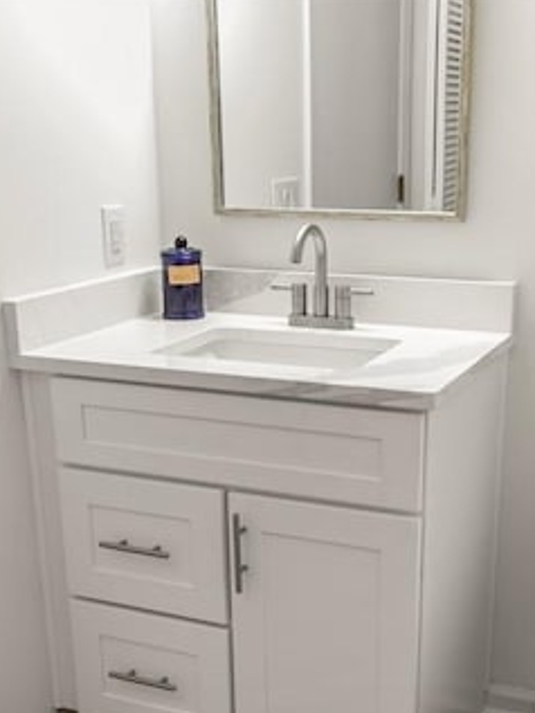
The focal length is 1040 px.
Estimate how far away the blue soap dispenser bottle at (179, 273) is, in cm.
226.4
